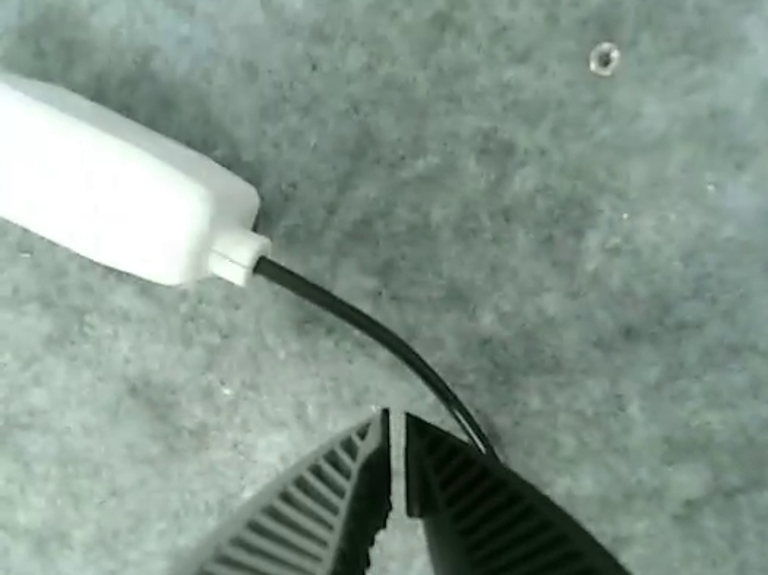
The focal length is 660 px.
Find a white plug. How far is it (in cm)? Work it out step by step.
Position in the image: (95, 183)
Endpoints: (89, 257), (148, 131)
Span in pixels = √((148 − 89)² + (257 − 131)²) = 139 px
True span ≈ 2.3 cm
Distance from the camera = focal length × true span ÷ span in pixels = 660 × 2.3 ÷ 139 = 10.9 cm
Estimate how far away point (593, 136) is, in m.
0.116
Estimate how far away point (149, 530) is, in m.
0.144
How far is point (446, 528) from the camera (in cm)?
9.7
